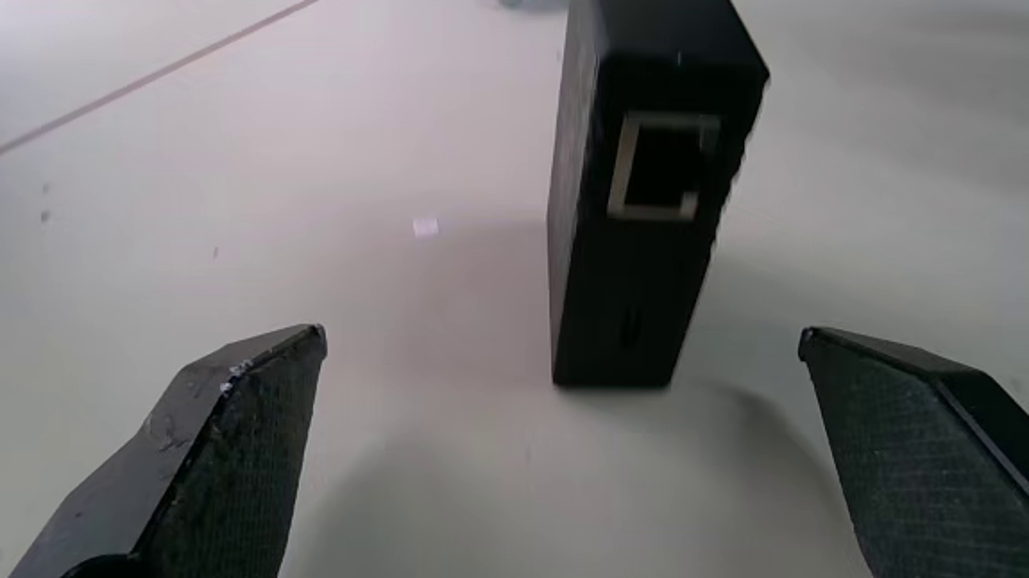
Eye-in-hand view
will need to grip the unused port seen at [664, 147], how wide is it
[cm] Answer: approximately 1.1cm
